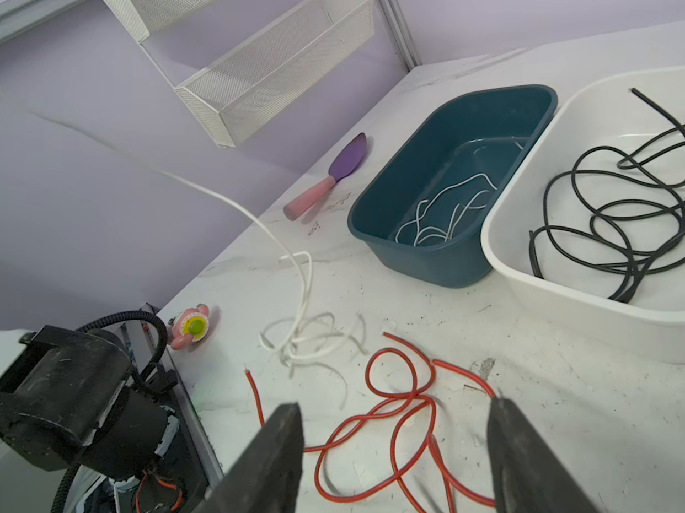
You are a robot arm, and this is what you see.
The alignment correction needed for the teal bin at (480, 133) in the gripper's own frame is 12 cm to the right and 5 cm down.
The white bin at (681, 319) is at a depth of 18 cm.
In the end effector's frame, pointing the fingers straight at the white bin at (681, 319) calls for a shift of 15 cm to the right and 4 cm down.
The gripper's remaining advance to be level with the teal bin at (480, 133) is 42 cm.
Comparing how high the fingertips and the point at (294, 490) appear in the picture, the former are higher.
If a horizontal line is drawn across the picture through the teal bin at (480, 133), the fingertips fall below it.
